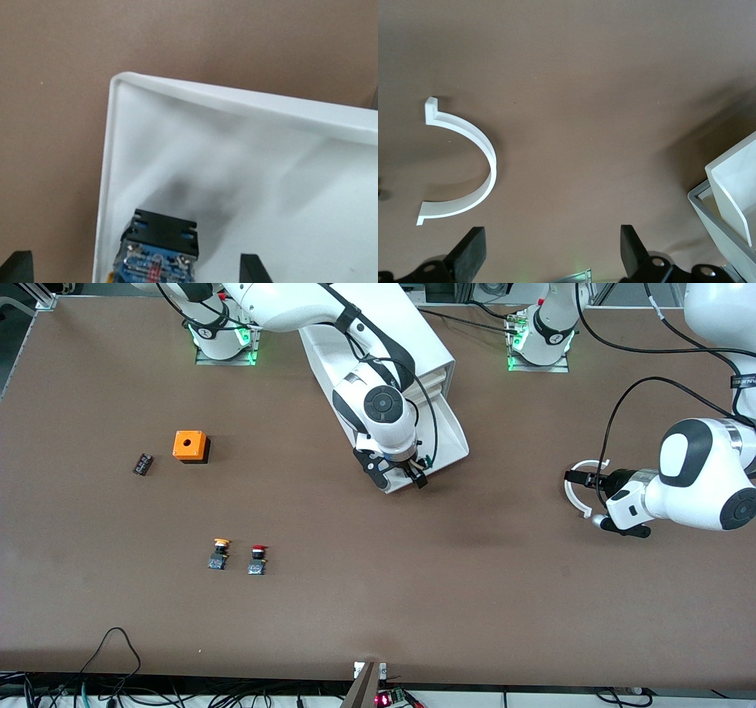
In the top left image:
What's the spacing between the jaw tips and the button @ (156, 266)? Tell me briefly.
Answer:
Straight-line range from the fingertips to the button @ (156, 266): 0.8 centimeters.
